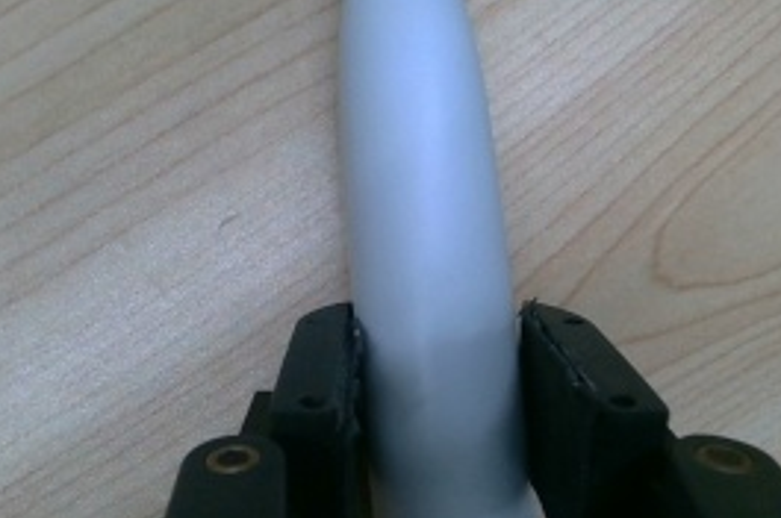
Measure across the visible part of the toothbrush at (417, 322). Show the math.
True span ≈ 2.0 cm
Opposite edges: (364, 328), (511, 313)
Span in pixels = √((511 − 364)² + (328 − 313)²) = 148 px
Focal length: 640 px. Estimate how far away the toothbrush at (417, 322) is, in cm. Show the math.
Depth = focal length × true span ÷ span in pixels = 640 × 2.0 ÷ 148 = 8.6 cm
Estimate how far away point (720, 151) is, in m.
0.118
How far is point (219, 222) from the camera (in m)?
0.111
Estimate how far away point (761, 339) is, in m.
0.117
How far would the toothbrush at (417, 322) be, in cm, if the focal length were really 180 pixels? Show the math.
Depth = focal length × true span ÷ span in pixels = 180 × 2.0 ÷ 148 = 2.4 cm
